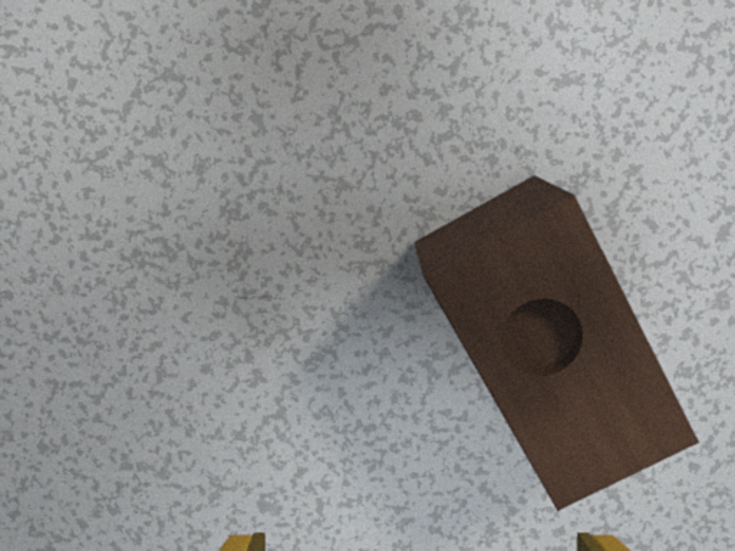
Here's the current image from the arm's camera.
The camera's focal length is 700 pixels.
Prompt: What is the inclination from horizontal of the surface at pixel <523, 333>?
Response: 0 degrees

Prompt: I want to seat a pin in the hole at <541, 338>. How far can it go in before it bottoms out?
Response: 0.2 in

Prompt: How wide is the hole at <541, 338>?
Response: 0.8 in

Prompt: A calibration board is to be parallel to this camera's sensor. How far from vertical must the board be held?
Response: 76 degrees

